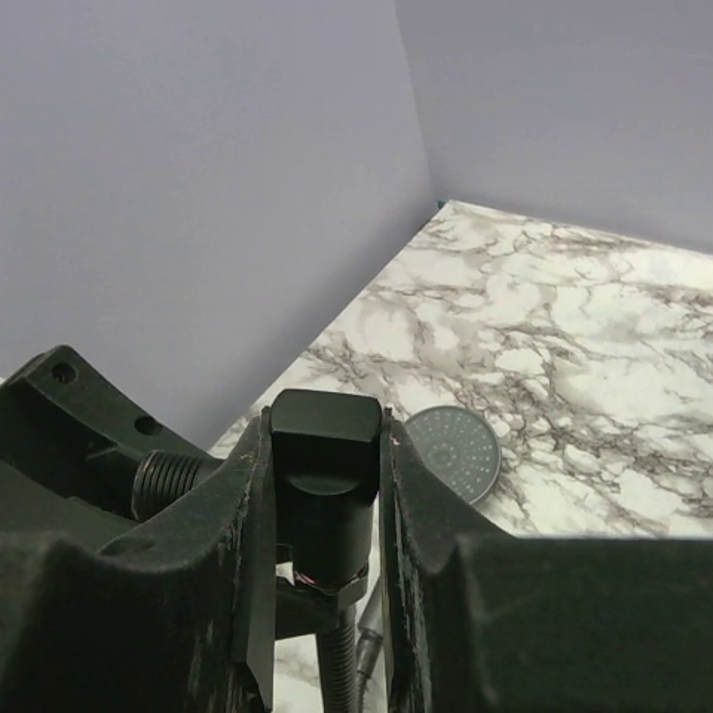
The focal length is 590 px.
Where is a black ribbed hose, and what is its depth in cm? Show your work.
Position in the image: (334, 645)
Endpoints: (318, 660), (356, 659)
Size in pixels = sqrt((356 - 318)^2 + (660 - 659)^2) = 38 px
Actual size ≈ 1.2 cm
Distance = focal length * actual size / size in pixels = 590 * 1.2 / 38 = 18.6 cm
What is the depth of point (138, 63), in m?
0.538
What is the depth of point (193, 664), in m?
0.062
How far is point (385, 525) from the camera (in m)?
0.101
